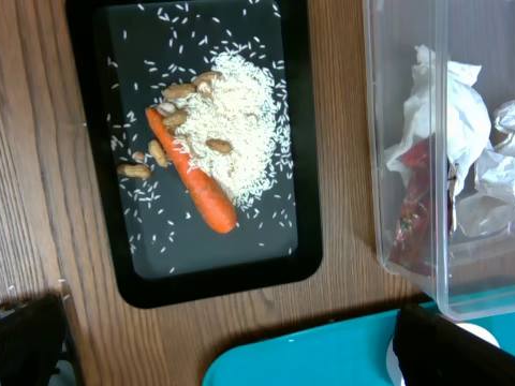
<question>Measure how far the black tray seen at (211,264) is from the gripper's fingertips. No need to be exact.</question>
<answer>about 0.25 m</answer>
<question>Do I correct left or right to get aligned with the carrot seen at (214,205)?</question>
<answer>left</answer>
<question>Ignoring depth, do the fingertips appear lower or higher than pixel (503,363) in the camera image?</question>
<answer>higher</answer>
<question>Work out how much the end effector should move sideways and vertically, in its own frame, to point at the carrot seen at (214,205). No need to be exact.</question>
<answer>left by 0.02 m and down by 0.07 m</answer>
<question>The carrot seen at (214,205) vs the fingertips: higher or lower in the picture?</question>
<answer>higher</answer>
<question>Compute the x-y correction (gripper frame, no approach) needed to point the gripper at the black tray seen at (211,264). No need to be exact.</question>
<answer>left by 0.02 m and down by 0.14 m</answer>
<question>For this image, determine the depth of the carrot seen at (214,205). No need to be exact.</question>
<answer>about 0.31 m</answer>
